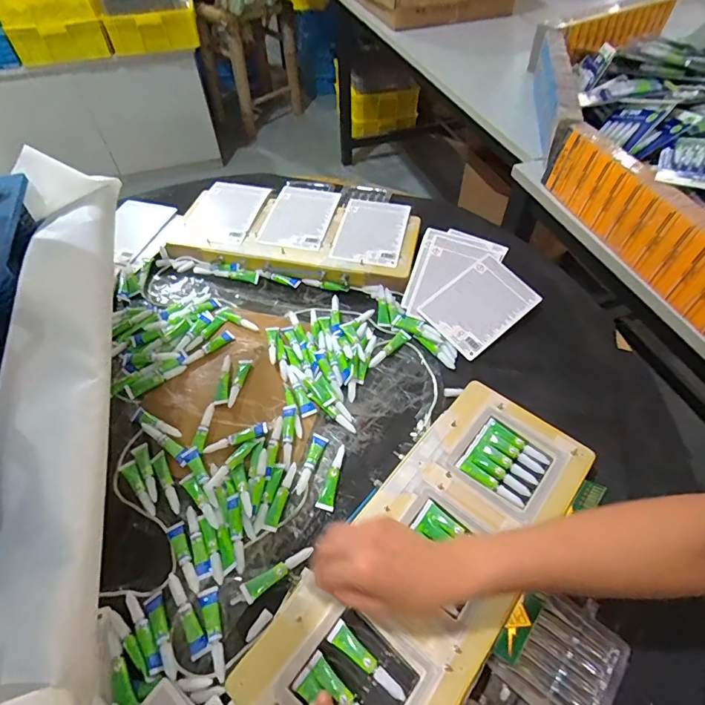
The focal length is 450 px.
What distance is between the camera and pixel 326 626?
423 millimetres

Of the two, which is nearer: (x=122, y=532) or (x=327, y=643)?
(x=327, y=643)

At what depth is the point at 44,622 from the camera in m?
0.318

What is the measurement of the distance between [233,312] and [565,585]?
0.559 meters

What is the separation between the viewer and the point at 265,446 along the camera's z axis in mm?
554

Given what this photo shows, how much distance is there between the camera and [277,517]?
1.673 feet

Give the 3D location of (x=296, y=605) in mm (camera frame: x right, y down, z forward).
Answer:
(-54, 244, 432)

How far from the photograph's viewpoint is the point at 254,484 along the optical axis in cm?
52.3

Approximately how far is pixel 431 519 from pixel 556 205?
0.710 meters

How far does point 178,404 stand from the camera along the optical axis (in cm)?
60.2

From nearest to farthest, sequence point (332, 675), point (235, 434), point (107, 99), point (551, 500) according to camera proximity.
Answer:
point (332, 675) < point (551, 500) < point (235, 434) < point (107, 99)

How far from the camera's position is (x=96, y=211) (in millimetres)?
609

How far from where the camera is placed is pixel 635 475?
0.541 m

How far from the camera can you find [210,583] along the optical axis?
18.43 inches

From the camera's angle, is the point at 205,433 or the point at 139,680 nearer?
the point at 139,680

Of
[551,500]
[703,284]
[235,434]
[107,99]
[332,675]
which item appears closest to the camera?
[332,675]

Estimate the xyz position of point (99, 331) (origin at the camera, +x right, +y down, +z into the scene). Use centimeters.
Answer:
(-28.2, -2.4, 49.8)

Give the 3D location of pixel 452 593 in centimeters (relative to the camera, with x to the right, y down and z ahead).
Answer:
(8.2, 19.9, 36.8)

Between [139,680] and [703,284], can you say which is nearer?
[139,680]

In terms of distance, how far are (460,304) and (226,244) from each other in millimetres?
406

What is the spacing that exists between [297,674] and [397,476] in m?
0.209

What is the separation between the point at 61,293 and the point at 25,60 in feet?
6.863

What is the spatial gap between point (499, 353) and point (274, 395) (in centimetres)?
33.2
